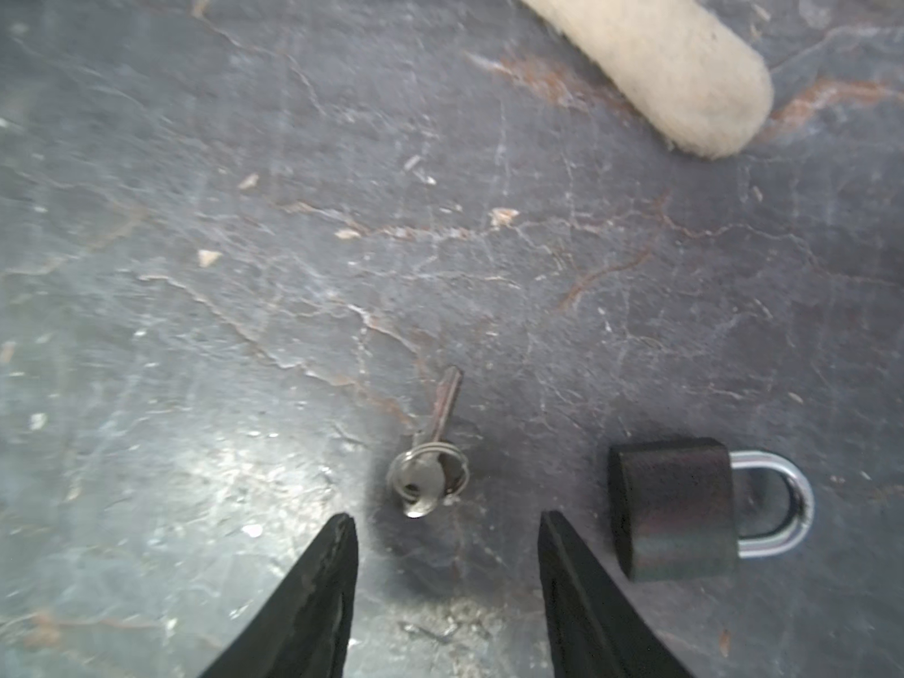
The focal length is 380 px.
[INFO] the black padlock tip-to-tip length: 0.052 metres
